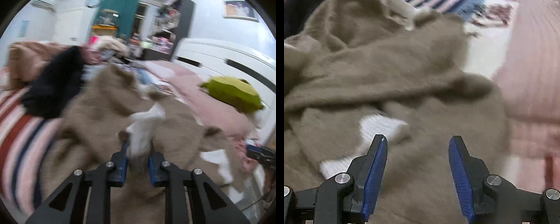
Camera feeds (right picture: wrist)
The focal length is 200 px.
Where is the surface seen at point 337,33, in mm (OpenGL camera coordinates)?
(-174, 159, -371)

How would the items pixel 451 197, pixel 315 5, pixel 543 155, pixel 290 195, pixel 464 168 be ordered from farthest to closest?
pixel 315 5 → pixel 543 155 → pixel 451 197 → pixel 464 168 → pixel 290 195

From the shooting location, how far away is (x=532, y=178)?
0.181 m

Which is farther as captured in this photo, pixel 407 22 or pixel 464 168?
pixel 407 22

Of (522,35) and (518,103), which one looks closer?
(518,103)

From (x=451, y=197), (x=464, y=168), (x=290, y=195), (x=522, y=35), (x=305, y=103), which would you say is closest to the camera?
(x=290, y=195)

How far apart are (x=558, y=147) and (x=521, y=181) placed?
60mm

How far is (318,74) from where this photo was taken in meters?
0.270

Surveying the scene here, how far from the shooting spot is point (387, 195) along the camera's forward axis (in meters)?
0.159

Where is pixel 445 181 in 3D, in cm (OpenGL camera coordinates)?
(2.0, -5.8, -16.3)

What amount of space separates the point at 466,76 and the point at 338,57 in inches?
7.81

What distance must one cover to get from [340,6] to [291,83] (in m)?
0.241

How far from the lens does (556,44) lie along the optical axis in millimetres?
230

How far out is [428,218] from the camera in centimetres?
14.3

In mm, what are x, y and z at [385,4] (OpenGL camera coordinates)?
(-84, 250, -427)

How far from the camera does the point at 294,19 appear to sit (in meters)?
0.431

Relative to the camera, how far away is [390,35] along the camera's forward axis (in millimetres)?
436

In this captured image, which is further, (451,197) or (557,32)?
(557,32)

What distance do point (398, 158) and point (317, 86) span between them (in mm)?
163

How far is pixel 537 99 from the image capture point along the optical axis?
20.6cm

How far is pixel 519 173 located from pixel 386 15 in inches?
17.00

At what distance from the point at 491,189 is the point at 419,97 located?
19.3 centimetres

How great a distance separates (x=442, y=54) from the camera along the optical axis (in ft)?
0.967
